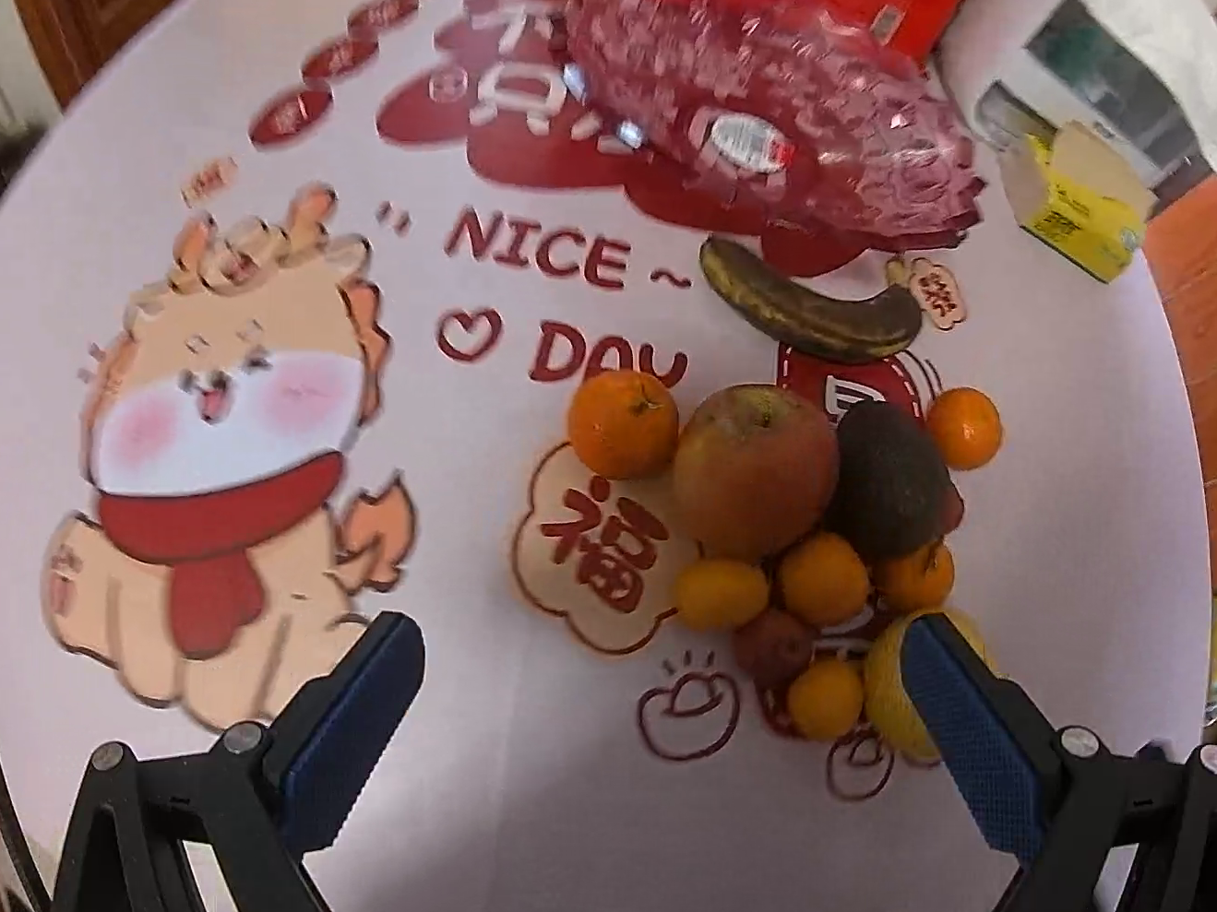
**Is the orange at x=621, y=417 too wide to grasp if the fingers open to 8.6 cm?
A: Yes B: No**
B

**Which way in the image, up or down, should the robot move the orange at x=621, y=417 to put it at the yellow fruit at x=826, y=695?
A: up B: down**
B

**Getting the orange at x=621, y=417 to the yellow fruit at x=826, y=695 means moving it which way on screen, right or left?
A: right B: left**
A

